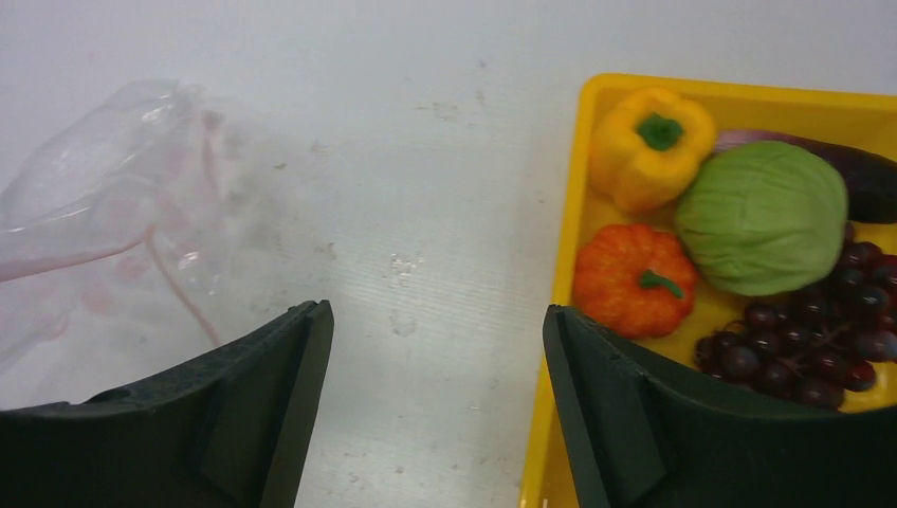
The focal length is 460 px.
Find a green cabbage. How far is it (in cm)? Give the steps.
Pixel: (761, 212)
Edges: (761, 142), (761, 294)
Size in the image = 294 - 142 = 152 px
Real size ≈ 9.3 cm
Depth = focal length * real size / size in the image = 460 * 9.3 / 152 = 28.1 cm
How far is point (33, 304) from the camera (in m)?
0.435
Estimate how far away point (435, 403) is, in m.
0.358
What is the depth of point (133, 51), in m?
0.480
